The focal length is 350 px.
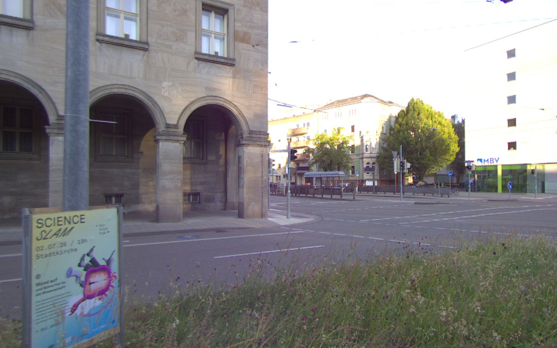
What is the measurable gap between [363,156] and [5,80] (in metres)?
57.3

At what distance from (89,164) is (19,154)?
2.54 metres

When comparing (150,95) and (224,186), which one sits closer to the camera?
(150,95)

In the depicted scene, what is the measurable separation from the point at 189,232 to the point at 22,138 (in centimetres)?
873

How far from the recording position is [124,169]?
632 inches

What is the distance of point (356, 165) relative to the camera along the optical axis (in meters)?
65.2

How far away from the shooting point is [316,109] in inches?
2841

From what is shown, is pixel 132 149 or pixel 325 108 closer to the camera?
pixel 132 149

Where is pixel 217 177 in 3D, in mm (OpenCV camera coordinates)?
(-3240, 177, 18389)

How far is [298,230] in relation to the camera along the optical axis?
38.7 feet

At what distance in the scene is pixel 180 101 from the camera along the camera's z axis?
45.8ft

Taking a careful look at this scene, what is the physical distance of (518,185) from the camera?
2121 inches

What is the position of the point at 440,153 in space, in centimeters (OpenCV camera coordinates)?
(2793, -340, 5969)

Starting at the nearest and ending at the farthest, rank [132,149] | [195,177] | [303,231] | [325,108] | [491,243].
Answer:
[491,243]
[303,231]
[132,149]
[195,177]
[325,108]

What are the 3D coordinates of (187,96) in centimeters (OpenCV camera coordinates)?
(-372, -305, 1412)

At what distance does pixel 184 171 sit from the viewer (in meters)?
17.5

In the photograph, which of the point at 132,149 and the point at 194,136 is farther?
the point at 194,136

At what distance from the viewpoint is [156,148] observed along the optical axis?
13734mm

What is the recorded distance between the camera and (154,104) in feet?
44.1

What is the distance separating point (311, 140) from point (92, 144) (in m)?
51.4

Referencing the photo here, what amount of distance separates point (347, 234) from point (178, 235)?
5.32 meters

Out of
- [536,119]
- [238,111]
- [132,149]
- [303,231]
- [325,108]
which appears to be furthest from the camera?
[325,108]

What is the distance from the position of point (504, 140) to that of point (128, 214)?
182ft
